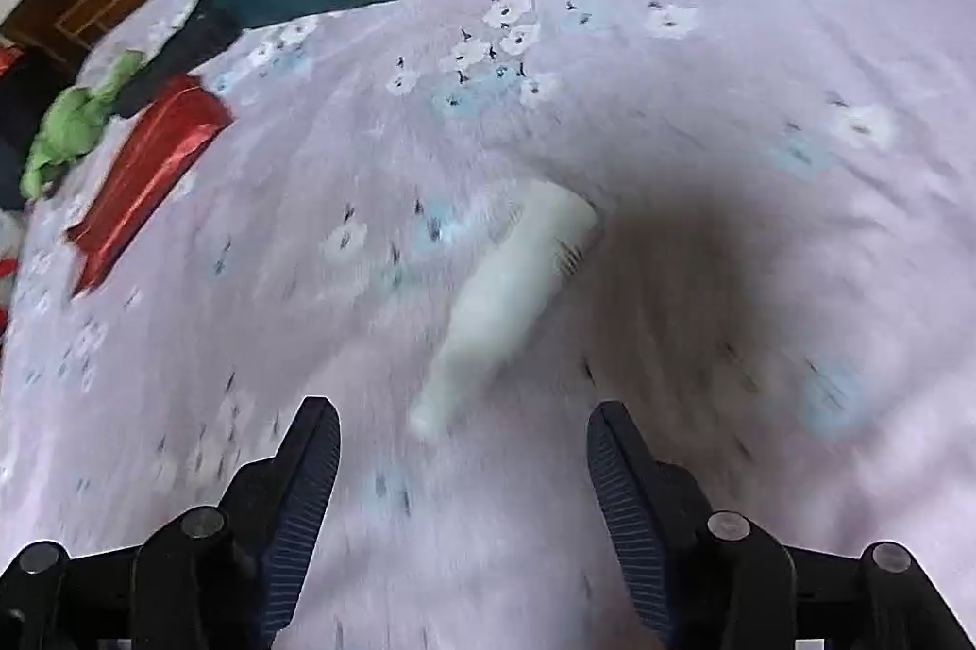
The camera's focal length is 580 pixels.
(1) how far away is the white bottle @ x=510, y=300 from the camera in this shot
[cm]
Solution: 19.5 centimetres
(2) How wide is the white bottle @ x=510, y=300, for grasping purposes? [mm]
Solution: 29 millimetres
